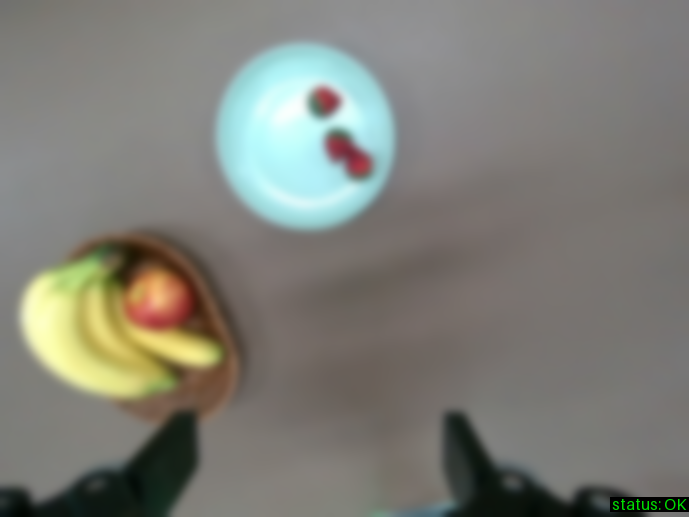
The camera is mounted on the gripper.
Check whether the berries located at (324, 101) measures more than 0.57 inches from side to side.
yes

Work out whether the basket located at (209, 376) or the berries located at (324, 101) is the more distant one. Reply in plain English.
It would be the basket.

